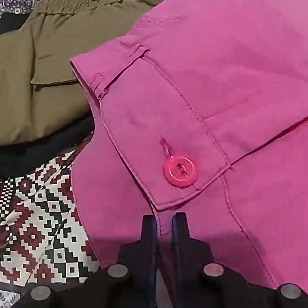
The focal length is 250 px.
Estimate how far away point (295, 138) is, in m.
0.116
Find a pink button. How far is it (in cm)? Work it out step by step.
Location: (180, 172)
Endpoints: (163, 172), (197, 172)
Span in the image = 197 - 163 = 34 px
Real span ≈ 1.4 cm
Distance from the camera = focal length * real span / span in the image = 250 * 1.4 / 34 = 10.3 cm
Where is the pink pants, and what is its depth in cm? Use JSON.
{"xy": [283, 93], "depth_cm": 12.3}
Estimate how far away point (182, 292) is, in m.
0.068
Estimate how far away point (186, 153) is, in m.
0.112
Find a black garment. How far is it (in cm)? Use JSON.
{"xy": [7, 157], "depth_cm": 20.2}
